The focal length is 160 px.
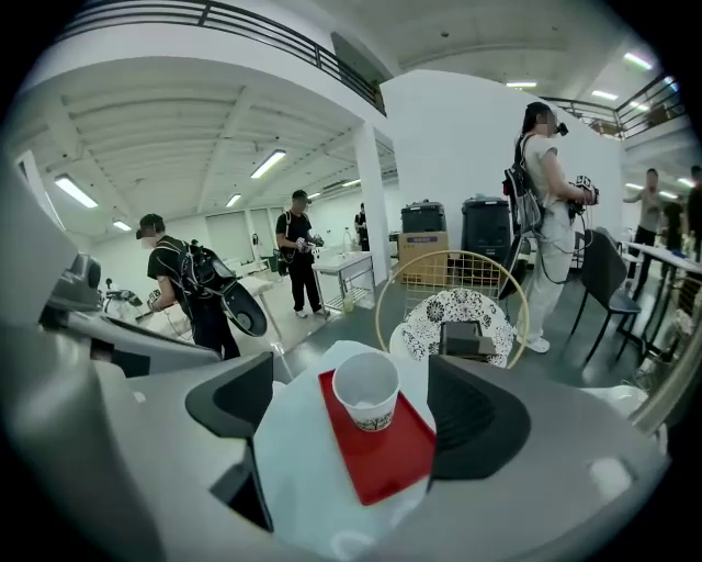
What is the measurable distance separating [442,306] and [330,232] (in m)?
5.450

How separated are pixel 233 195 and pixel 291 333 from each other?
4.104 meters

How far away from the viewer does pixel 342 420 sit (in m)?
0.181

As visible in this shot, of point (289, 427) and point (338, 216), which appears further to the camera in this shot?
point (338, 216)

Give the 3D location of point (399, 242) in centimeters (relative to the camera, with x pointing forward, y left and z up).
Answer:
(204.4, -63.9, 45.1)

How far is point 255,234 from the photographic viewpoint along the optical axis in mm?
4761

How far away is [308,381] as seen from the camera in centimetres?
25.7

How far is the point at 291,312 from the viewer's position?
8.035 feet

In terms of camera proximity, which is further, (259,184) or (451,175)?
(259,184)

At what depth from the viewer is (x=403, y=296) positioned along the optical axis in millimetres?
1813

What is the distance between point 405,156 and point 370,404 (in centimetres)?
313.4

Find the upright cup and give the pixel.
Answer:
(368, 390)

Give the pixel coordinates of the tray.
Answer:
[386,460]

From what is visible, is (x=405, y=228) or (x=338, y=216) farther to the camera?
(x=338, y=216)

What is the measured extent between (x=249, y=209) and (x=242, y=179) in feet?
5.097

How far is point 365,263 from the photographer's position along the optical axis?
2.040m

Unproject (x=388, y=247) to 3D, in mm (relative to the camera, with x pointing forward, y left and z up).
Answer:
(2359, -569, 435)

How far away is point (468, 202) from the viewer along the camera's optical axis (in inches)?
62.28

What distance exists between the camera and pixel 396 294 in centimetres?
189.0
